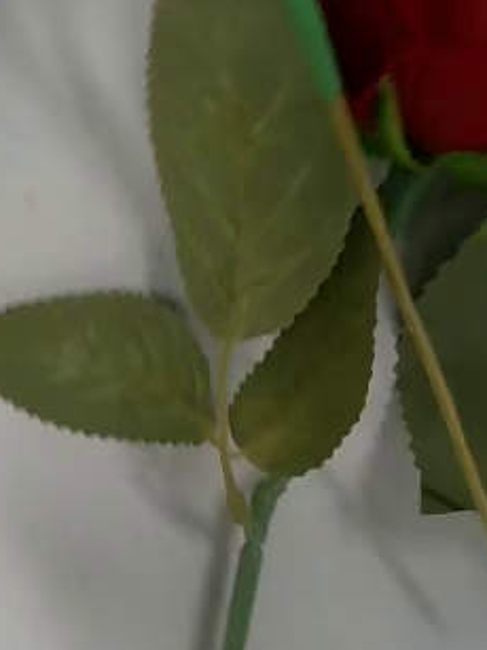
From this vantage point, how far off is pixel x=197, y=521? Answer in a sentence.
Pixel x=197, y=521 lies at roughly 193 millimeters from the camera.
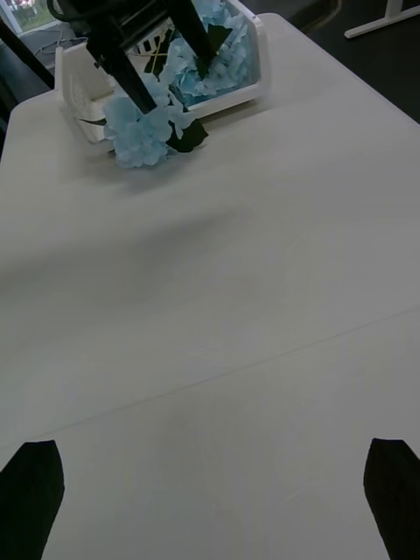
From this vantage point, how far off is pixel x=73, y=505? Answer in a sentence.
Pixel x=73, y=505 lies at roughly 320 millimeters from the camera.
